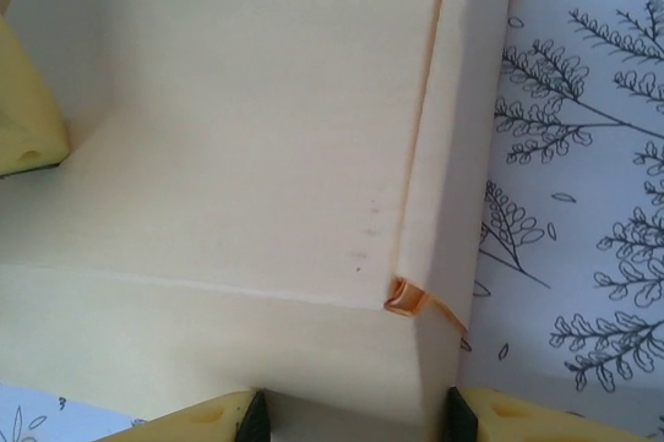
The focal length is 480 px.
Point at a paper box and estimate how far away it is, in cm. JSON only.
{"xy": [259, 214], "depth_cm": 8.3}
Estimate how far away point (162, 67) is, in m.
0.108
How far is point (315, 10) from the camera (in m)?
0.096
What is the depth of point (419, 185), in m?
0.075
